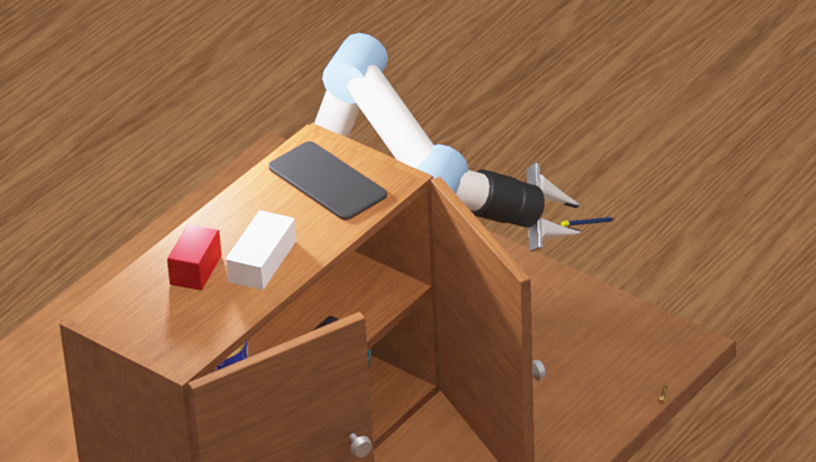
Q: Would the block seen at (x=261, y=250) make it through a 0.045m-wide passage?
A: nope
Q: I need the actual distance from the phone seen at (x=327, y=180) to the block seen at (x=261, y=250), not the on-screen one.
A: 0.19m
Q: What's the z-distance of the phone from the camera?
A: 4.19m
